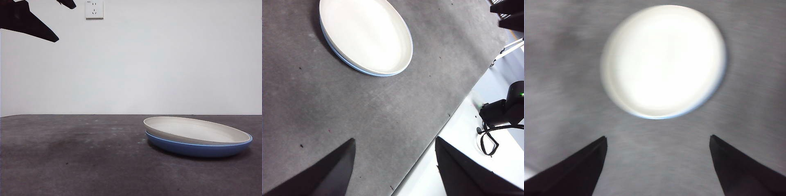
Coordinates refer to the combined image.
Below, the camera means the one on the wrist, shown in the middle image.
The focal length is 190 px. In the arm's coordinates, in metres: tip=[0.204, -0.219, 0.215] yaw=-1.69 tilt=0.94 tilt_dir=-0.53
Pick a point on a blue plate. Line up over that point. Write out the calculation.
Blue plate: pixel (339, 56)
Going straight down, the gripper lands at: (334, 171)
Offset right in the picture ≈ -0.023 m (measured parallel to the ground, though from here the point appears right of the landing spot)
Offset up in the picture ≈ 0.186 m
Picture right, in the arm's axes = (cos(yaw), sin(yaw)) = (cos(-1.69), sin(-1.69)) = (-0.119, -0.993)
Picture up, in the arm's axes = (-sin(yaw), cos(yaw)) = (0.993, -0.119)
Move = offset right × picture right + offset up × picture up = -0.023 × (-0.119, -0.993) + 0.186 × (0.993, -0.119) = (0.187, 0.001) m
Target = tip + move = (0.204, -0.219) + (0.187, 0.001) = (0.391, -0.218) m
Length of the move = √(0.187² + 0.001²) = 0.187 m
Already lined up (within 0.02 m)? 0.187 ≥ 0.02, so no
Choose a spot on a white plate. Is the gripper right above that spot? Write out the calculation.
White plate: pixel (366, 34)
Going straight down, the gripper lands at: (334, 171)
Offset right in the picture ≈ 0.023 m
Offset up in the picture ≈ 0.267 m
Picture right, in the arm's axes = (cos(yaw), sin(yaw)) = (cos(-1.69), sin(-1.69)) = (-0.119, -0.993)
Picture up, in the arm's axes = (-sin(yaw), cos(yaw)) = (0.993, -0.119)
Move = offset right × picture right + offset up × picture up = 0.023 × (-0.119, -0.993) + 0.267 × (0.993, -0.119) = (0.262, -0.055) m
Target = tip + move = (0.204, -0.219) + (0.262, -0.055) = (0.466, -0.274) m
Length of the move = √(0.262² + (-0.055)²) = 0.268 m
Lined up (within 0.02 m)? 0.268 ≥ 0.02, so no
